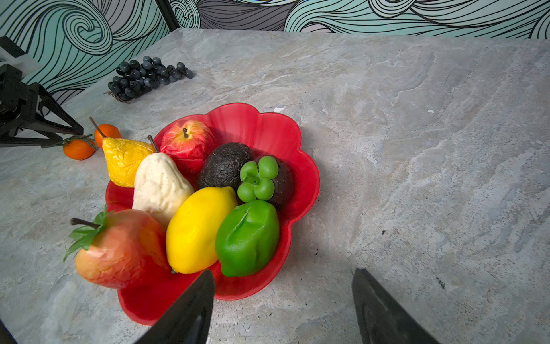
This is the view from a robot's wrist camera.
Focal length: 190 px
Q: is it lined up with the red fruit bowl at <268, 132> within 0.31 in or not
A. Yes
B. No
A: B.
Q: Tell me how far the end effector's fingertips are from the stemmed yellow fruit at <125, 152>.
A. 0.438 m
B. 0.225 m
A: B.
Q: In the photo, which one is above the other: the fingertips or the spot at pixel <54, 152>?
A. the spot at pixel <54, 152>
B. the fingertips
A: A.
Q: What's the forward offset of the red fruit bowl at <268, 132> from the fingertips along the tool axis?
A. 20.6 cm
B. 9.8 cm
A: A.
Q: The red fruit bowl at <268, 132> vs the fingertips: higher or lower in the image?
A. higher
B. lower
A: A.
